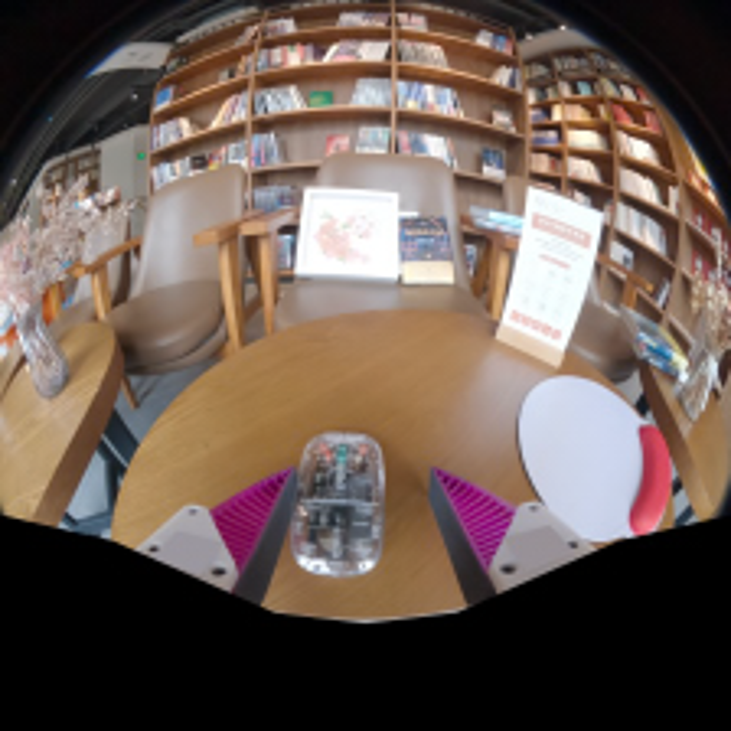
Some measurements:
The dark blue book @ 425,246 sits seven hundred seventy-eight millimetres from the camera.
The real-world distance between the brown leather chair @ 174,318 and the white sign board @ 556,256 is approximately eight hundred eleven millimetres.
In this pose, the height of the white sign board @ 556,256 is two hundred ten millimetres.
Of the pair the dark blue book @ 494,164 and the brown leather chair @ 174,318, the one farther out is the dark blue book.
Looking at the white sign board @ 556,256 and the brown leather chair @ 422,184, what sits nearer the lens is the white sign board.
